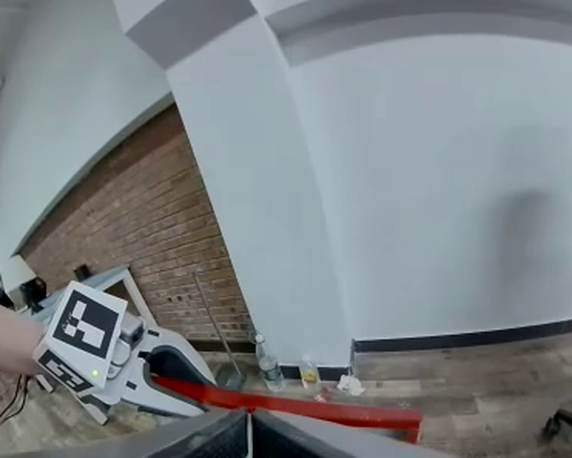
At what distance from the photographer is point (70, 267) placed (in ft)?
5.165

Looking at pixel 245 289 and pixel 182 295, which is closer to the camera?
pixel 245 289

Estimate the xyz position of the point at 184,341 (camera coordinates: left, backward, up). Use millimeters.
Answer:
(125, -244, -135)

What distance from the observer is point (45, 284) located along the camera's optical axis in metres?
1.514

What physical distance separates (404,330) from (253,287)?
0.765 metres

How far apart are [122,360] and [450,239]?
1.113 metres

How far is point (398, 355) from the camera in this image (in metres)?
1.016

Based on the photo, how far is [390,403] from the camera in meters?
0.756

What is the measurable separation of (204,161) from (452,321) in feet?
4.229

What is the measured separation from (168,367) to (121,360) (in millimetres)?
78

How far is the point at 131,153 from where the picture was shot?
1.150 m

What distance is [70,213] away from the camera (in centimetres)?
139.7

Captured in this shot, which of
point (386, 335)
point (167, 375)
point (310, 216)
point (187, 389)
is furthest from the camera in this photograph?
point (386, 335)

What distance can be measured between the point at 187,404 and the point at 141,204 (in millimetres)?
1312

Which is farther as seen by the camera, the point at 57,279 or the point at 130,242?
the point at 57,279

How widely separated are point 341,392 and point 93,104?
189.6cm

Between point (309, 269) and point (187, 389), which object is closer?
point (187, 389)

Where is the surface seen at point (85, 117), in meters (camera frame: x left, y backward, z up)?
(1.039, -1.010, 0.686)

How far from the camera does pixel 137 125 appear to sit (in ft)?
3.387

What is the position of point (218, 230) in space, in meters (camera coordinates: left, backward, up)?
(0.339, -1.157, 0.000)

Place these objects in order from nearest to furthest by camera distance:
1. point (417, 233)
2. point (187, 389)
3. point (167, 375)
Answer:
point (187, 389) < point (167, 375) < point (417, 233)

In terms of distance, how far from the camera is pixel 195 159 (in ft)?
3.575

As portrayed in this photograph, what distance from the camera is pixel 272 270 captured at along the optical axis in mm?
916
